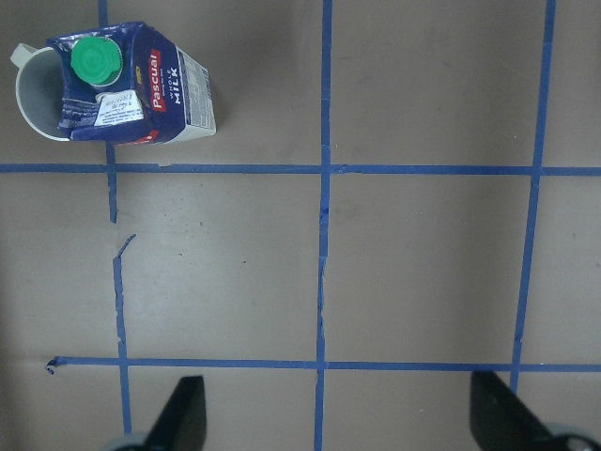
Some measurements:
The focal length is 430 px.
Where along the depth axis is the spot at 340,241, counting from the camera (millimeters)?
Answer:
508 mm
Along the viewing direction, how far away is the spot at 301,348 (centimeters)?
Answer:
53.2 cm
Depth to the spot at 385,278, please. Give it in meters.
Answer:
0.515 m
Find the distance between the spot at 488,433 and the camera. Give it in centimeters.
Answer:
13.1 cm
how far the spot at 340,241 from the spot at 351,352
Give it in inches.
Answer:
5.5 in
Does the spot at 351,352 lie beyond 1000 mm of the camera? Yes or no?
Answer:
no
